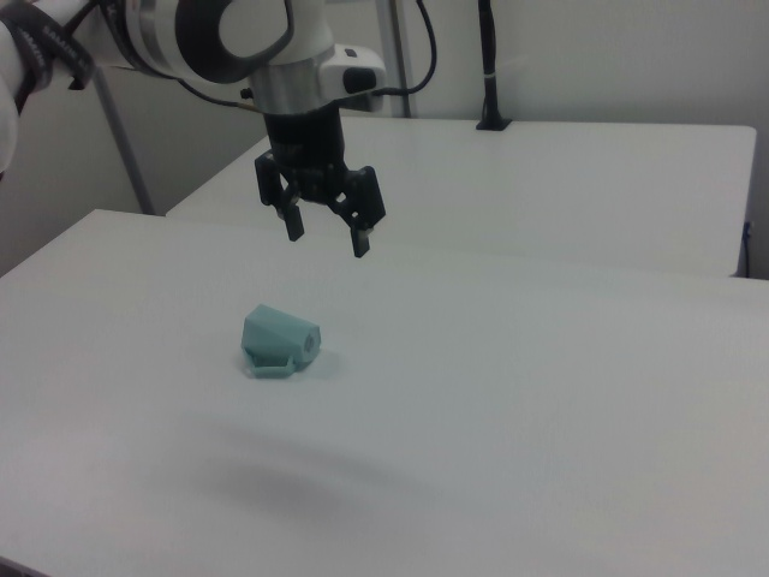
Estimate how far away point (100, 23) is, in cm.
60.8
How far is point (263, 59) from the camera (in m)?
0.60
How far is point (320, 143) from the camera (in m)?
0.71
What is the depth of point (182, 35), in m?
0.56
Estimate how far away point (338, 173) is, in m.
0.73
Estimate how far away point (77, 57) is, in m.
0.60
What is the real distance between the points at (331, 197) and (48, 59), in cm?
28.2
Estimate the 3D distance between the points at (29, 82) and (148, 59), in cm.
9.3
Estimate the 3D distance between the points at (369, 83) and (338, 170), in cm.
9.1
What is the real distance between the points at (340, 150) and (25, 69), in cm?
28.7
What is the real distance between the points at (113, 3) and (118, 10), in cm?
0.9
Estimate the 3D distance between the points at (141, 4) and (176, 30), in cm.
4.7
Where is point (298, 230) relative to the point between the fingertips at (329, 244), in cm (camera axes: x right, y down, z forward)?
-3.7, -1.7, 1.7
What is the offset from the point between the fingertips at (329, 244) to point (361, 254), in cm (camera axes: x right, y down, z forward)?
3.6, 1.2, -3.1
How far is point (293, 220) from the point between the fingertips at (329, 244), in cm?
4.9
